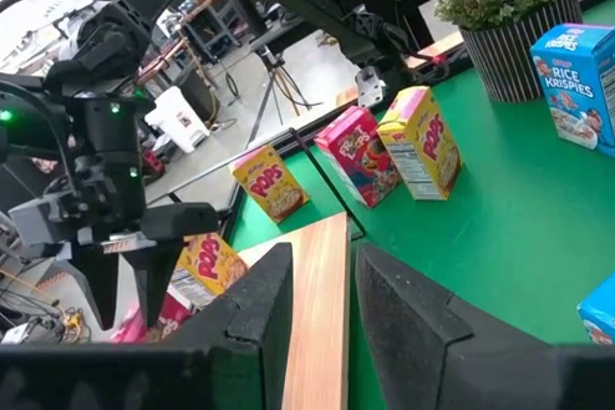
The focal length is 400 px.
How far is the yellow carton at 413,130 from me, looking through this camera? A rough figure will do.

18 inches

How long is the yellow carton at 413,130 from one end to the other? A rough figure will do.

5 inches

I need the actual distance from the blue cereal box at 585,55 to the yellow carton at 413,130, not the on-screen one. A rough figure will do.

6 inches

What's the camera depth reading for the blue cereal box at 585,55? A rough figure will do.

14 inches

